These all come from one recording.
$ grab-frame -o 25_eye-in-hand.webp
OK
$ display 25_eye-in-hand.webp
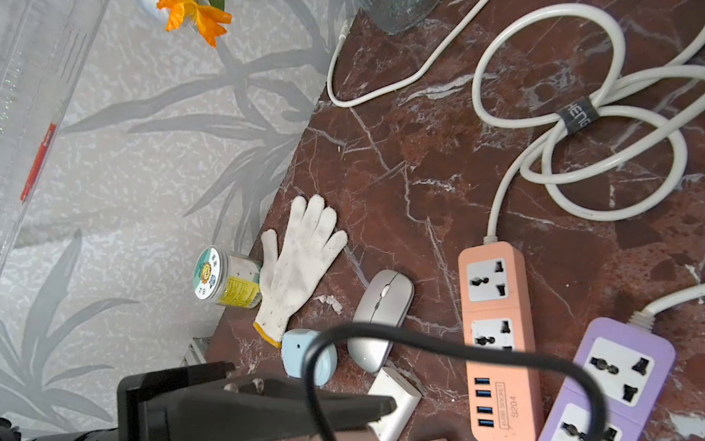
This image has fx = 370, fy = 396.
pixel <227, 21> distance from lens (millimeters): 409
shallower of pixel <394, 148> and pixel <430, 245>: pixel <430, 245>
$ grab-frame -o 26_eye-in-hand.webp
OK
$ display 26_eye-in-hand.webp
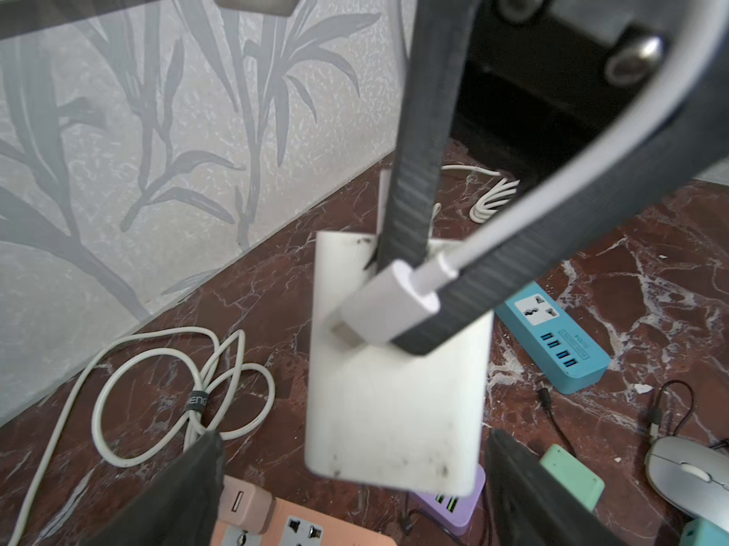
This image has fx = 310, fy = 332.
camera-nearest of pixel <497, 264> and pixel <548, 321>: pixel <497, 264>
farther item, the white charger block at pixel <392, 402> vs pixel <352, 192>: pixel <352, 192>
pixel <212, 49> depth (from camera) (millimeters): 449
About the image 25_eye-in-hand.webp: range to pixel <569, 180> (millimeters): 335
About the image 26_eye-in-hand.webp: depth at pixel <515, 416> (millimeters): 315
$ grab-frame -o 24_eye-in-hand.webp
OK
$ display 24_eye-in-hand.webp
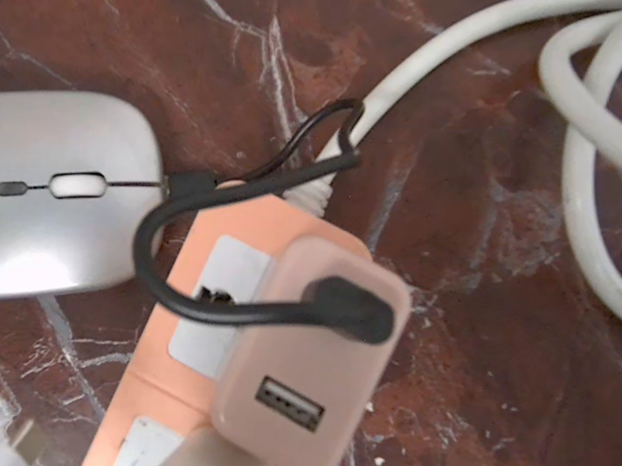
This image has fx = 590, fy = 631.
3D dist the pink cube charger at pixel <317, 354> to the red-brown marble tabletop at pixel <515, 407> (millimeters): 105
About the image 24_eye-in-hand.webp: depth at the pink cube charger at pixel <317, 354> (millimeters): 109
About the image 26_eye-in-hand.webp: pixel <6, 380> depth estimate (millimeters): 416
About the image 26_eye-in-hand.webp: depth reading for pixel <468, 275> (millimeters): 61
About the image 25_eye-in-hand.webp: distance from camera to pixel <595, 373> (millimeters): 276
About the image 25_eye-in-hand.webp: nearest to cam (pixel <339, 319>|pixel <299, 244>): pixel <339, 319>
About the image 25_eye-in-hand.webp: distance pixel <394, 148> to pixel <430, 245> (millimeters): 137
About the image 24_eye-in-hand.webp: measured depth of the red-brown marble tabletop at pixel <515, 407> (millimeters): 191
